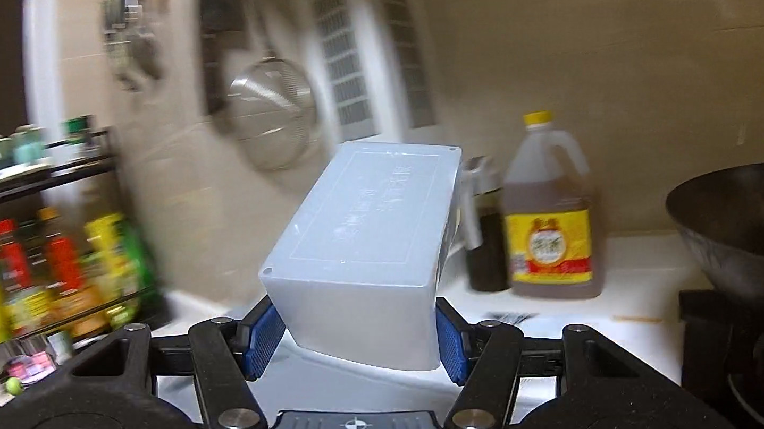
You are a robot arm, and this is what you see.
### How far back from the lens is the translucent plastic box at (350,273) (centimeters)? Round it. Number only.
11

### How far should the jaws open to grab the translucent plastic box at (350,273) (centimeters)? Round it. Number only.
5

